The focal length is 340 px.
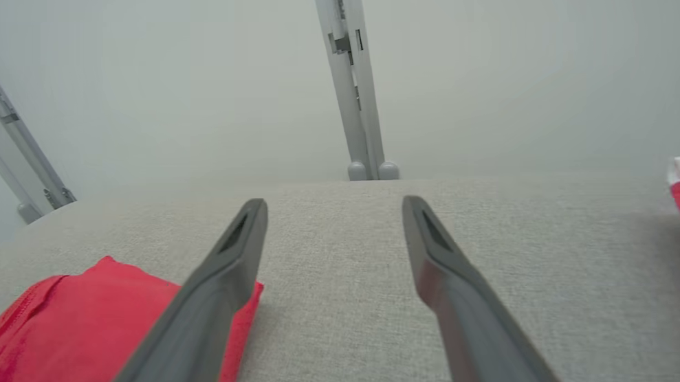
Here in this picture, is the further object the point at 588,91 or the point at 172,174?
the point at 172,174

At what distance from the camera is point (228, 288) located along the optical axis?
7.7 centimetres

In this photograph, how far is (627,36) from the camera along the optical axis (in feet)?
1.598

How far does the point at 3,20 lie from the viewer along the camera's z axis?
0.794m

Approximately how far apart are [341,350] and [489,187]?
22.4 centimetres

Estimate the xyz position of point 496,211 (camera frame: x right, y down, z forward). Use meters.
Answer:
(0.139, 0.019, 0.311)

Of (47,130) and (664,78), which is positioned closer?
(664,78)

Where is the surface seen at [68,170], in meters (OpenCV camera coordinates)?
(-0.878, -0.067, 1.041)

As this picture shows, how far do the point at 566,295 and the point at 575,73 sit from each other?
1.489ft

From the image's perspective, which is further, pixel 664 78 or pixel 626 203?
pixel 664 78

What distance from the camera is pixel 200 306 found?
0.222 feet

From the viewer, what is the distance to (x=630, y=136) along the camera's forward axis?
1.828 feet

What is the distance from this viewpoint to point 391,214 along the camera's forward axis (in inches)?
13.27

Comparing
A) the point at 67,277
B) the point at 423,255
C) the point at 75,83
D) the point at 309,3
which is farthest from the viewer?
the point at 75,83

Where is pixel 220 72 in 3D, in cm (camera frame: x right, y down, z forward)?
(-25.8, -25.6, 71.4)

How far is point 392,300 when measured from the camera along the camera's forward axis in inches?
9.57

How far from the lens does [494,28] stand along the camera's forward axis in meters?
0.528

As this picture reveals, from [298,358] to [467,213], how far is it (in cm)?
19.3

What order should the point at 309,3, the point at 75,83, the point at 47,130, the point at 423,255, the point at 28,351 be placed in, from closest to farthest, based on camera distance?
1. the point at 423,255
2. the point at 28,351
3. the point at 309,3
4. the point at 75,83
5. the point at 47,130

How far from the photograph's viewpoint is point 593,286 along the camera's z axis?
0.734ft

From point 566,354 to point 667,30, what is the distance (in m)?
0.536

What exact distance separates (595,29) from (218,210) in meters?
0.587

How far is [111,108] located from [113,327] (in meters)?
0.837
